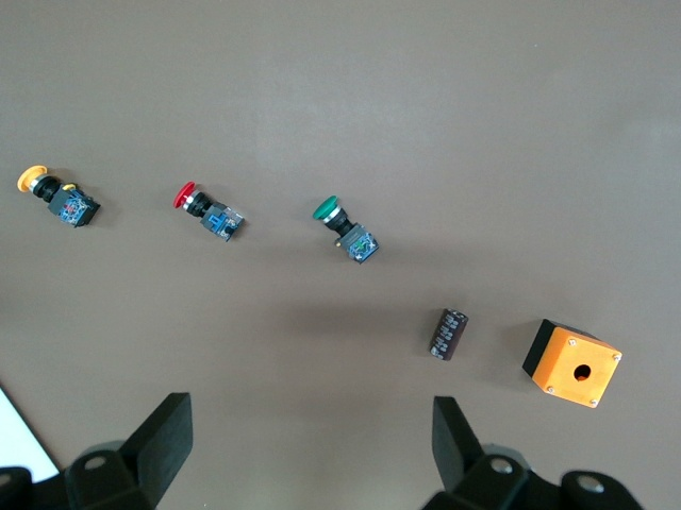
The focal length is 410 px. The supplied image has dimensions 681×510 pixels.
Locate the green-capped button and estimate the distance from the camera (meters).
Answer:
(343, 226), 0.505 meters

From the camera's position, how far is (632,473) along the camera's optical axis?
23.35 inches

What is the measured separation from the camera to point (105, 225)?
0.524 m

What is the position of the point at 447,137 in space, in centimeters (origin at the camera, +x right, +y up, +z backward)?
(12.8, 14.6, -50.3)

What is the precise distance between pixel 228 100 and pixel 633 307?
23.16 inches

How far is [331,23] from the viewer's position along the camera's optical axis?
47.9 cm

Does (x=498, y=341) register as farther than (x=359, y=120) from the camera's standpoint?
Yes

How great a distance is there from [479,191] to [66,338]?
0.580 meters

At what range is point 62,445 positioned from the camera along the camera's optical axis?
58.4 cm

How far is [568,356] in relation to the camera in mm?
490

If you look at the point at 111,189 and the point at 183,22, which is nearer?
the point at 183,22

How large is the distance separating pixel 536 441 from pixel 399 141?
0.462m

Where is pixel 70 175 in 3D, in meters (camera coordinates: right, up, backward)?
(-0.342, 0.102, -0.512)

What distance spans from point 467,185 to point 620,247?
0.219 metres

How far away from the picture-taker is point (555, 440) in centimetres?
58.3

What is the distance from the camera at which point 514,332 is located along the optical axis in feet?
1.809

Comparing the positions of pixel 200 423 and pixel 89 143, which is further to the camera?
pixel 200 423

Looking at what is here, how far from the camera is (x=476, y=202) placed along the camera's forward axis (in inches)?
20.41
